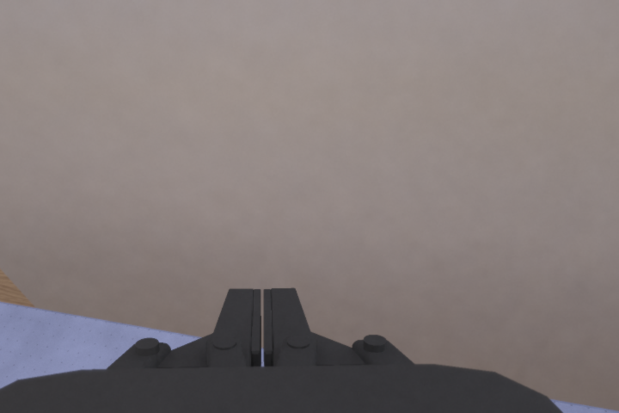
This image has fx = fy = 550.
[request] Is the surface at (395, 86) leftward or rightward of the gripper?
[reply] right
[request] Could you estimate how far the surface at (260, 9) is from the camera? Measure in millimeters. Digits only.
[reply] 526
[request] How far off are the gripper fingertips from the surface at (264, 14)? Measure in millimeters. Digits only.
[reply] 439
[request] How far across, left or right, is the surface at (260, 9) from the jaws? Measure in millimeters.
[reply] 2 left
[request] Does the TCP fall short of the surface at (395, 86) after 1000 millimeters along its heading? Yes or no?
[reply] no
[request] Vertical misalignment, gripper frame, to the surface at (395, 86): how much and which way? Measure in millimeters.
[reply] 41 up
